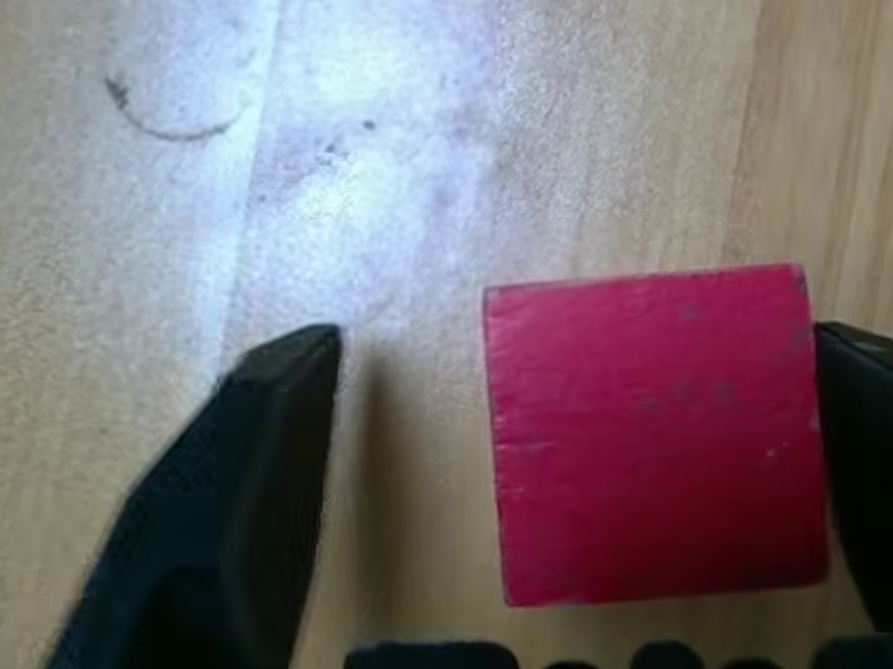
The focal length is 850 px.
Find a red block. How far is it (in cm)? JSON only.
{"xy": [650, 433], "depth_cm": 10.0}
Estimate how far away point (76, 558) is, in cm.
14.2
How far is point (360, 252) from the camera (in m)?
0.143
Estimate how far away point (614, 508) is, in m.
0.100
